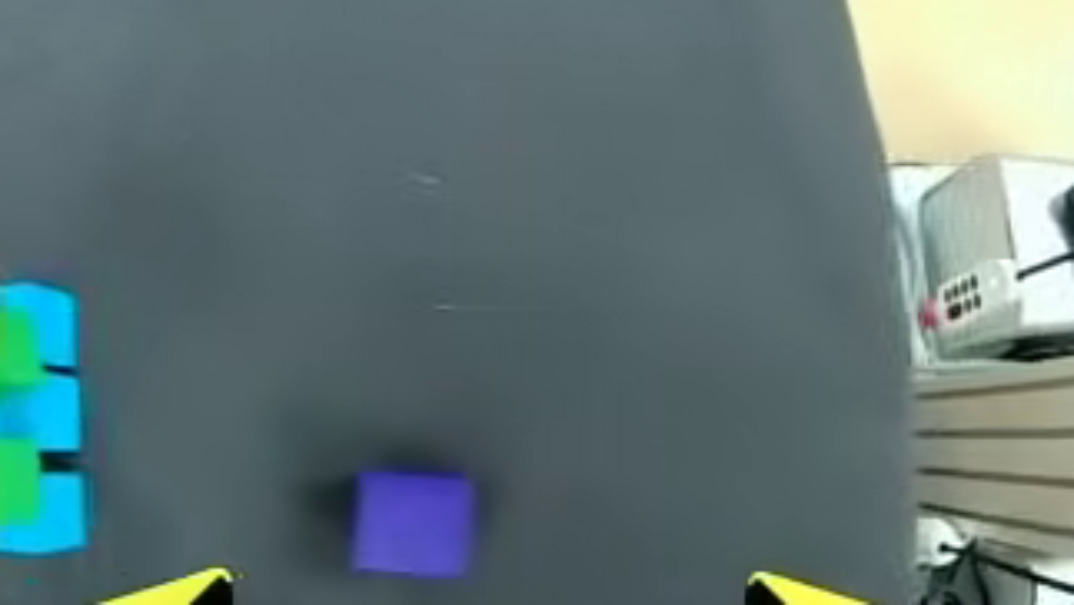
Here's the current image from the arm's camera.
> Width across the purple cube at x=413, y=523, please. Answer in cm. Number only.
3.6
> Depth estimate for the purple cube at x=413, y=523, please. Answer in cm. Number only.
19.9
